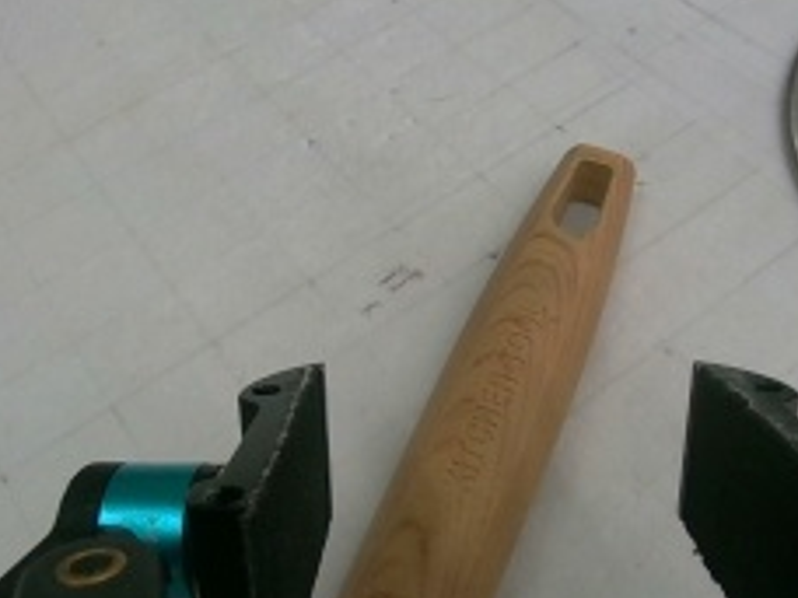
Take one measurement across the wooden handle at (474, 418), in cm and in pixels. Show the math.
True size: about 2.3 cm
Endpoints: (430, 399), (552, 452)
Apparent size = sqrt((552 - 430)^2 + (452 - 399)^2) = 133 px
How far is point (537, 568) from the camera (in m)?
0.130
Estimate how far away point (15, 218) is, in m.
0.181
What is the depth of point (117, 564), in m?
0.067
